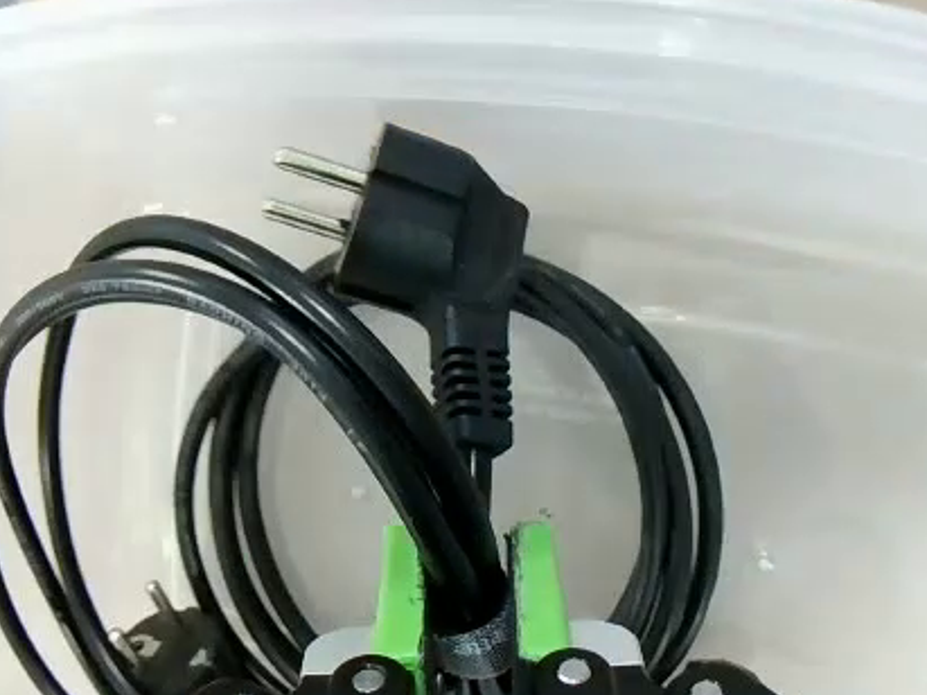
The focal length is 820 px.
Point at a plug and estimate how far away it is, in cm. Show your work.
Position in the image: (429, 238)
Endpoints: (385, 306), (513, 199)
Span in pixels = sqrt((513 - 385)^2 + (306 - 199)^2) = 167 px
Actual span: about 3.4 cm
Distance = focal length * actual span / span in pixels = 820 * 3.4 / 167 = 16.7 cm
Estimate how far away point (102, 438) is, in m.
0.25
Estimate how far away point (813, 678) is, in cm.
20.9
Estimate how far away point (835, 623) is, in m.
0.21
